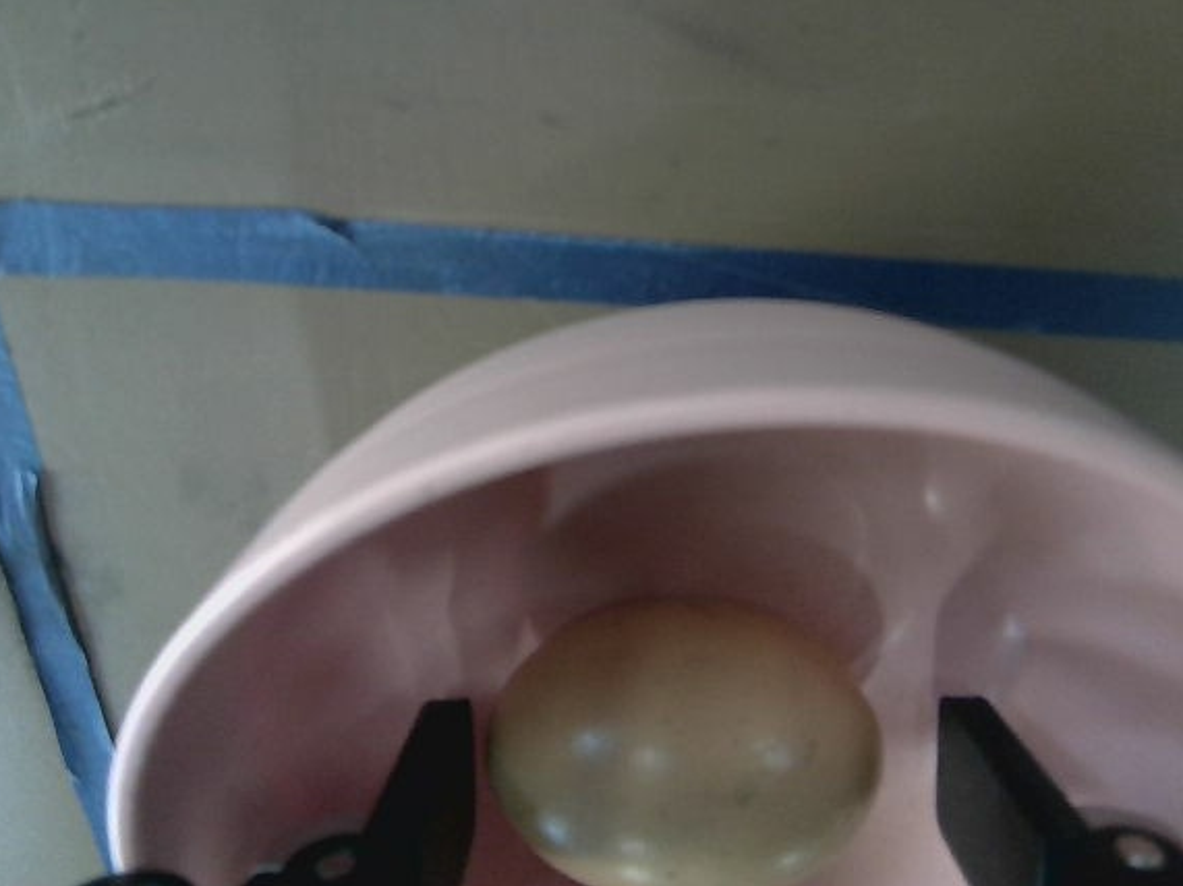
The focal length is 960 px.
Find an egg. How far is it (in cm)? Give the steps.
Location: (684, 764)
Edges: (489, 745), (881, 745)
Span in pixels = 881 − 489 = 392 px
Physical span ≈ 5.6 cm
Distance from the camera = focal length × physical span ÷ span in pixels = 960 × 5.6 ÷ 392 = 13.7 cm
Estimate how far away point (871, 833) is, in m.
0.153
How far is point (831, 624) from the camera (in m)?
0.151
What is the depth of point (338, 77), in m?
0.111
